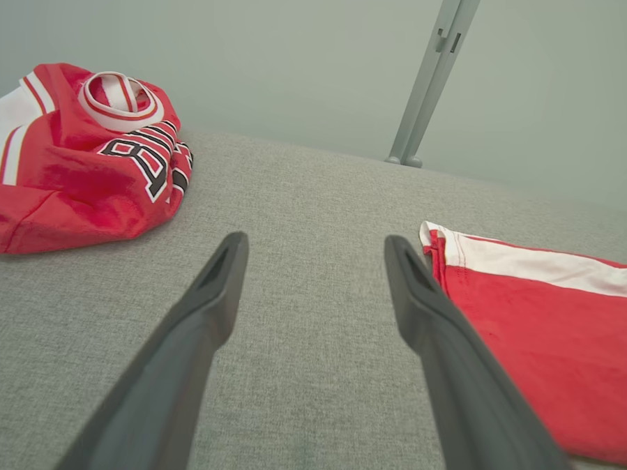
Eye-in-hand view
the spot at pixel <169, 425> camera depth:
6 centimetres
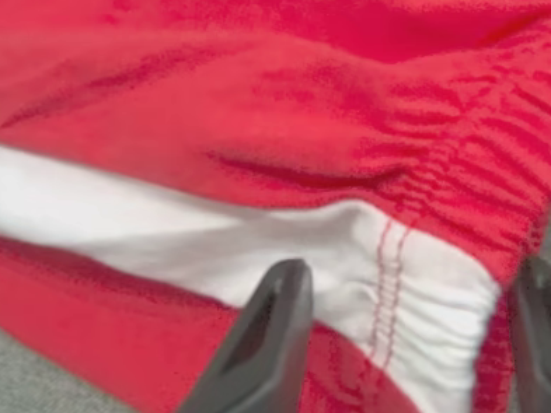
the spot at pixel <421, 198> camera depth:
10 centimetres
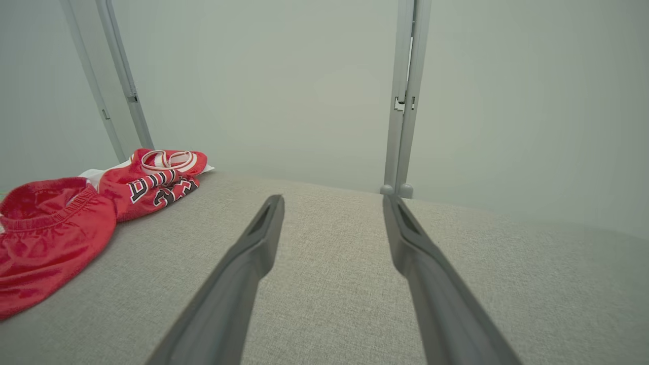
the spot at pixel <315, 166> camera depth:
80 centimetres
